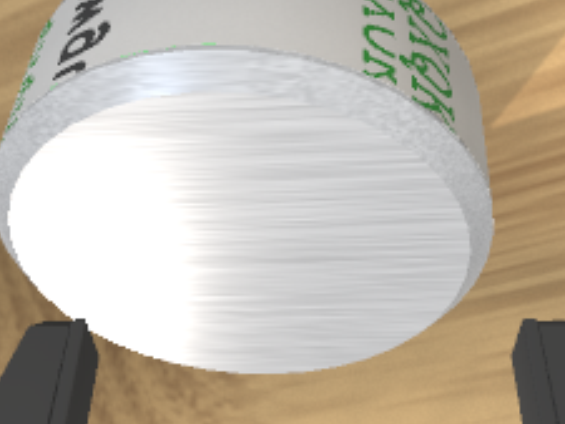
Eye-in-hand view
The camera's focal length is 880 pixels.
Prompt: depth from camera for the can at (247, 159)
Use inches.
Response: about 5.1 inches

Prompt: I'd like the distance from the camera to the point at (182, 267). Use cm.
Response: about 15.2 centimetres

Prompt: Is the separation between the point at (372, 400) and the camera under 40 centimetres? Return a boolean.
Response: true

